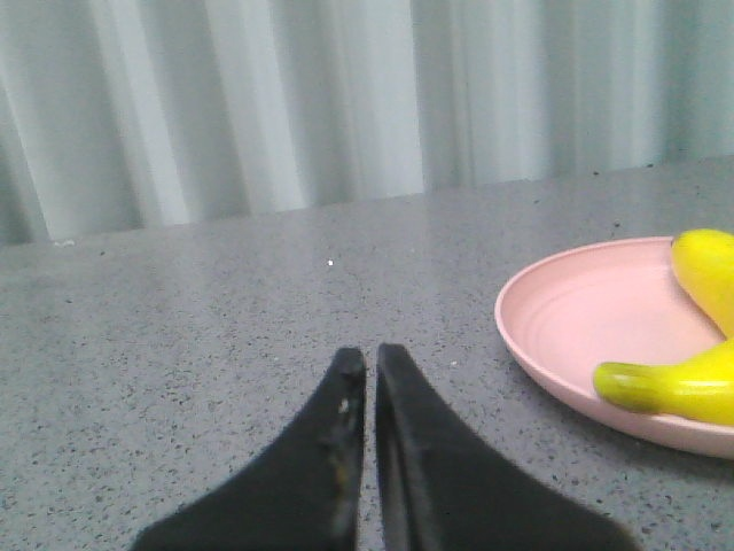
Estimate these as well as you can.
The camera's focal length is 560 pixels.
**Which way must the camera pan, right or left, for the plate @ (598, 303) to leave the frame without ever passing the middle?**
left

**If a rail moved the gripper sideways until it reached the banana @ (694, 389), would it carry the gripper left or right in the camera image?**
right

